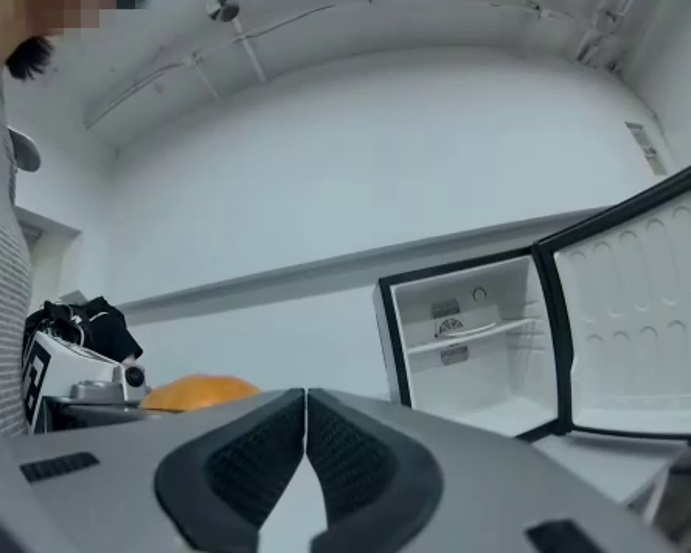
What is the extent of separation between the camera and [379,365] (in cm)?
113.7

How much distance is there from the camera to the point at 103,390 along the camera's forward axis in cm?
9.6

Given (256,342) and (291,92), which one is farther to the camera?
(291,92)

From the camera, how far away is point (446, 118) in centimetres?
133.9

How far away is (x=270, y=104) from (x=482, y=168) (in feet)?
4.875

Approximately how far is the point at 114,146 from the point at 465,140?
298.5cm

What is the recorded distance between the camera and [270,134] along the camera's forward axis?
4.549ft

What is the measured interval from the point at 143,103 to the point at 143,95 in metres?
0.081

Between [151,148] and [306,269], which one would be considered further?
[151,148]

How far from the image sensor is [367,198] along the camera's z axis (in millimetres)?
1268

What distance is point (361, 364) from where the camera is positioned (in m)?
1.144

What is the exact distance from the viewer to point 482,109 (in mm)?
1345

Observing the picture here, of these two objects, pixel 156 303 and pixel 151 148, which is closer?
pixel 156 303

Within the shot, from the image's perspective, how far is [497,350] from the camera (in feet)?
2.253

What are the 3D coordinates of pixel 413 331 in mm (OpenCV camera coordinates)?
(212, 167, 714)

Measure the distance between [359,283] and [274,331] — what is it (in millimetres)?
519

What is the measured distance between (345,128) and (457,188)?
2.525 feet

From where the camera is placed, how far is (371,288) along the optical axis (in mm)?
1210

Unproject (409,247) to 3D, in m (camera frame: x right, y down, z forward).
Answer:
(0.334, -0.149, 1.230)

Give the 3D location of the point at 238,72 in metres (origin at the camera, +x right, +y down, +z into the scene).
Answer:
(-0.763, -1.615, 1.360)

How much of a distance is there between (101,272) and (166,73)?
66.71 inches
